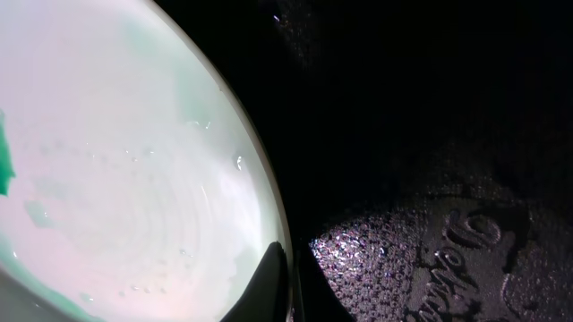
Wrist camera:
**Question:** Quick one: gripper-relative move to the tray at (x=430, y=178), all three components?
**Answer:** Right 4.1 cm, up 3.3 cm, forward 0.0 cm

**Question:** Across and up/down, how far is the plate at (x=116, y=161) from where the TCP is pointing?
**Answer:** Left 6.4 cm, up 2.5 cm

**Question:** How far must you still advance to be level with the plate at (x=116, y=161)?
**Answer:** 2.8 cm

